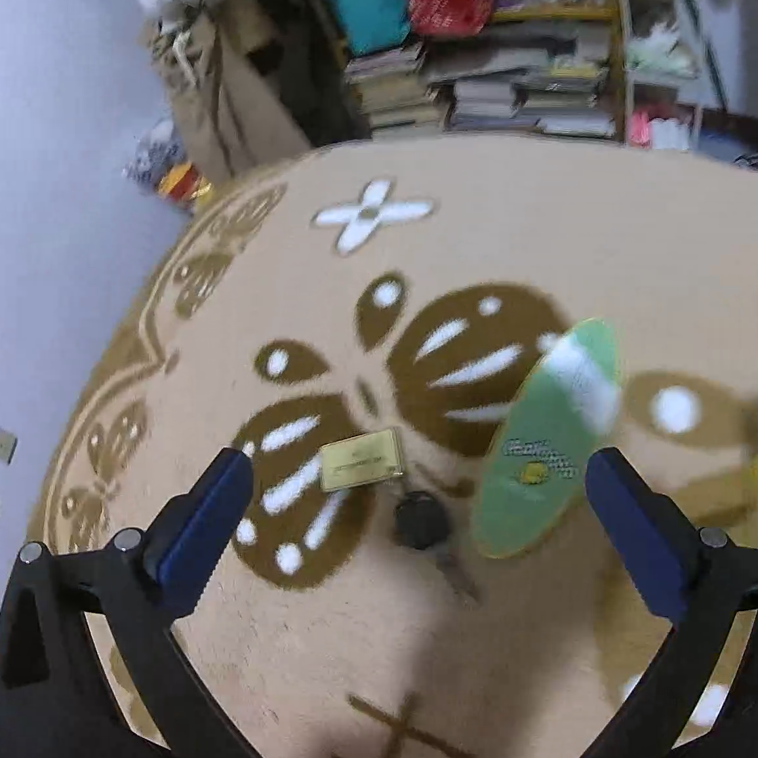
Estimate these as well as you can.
Which side of the gold card @ (362, 458), left or right in the camera view, faces away from the green oval disc?
Answer: left
Would pulling the green oval disc to the right bring it closer to the centre of the photo?
Answer: no
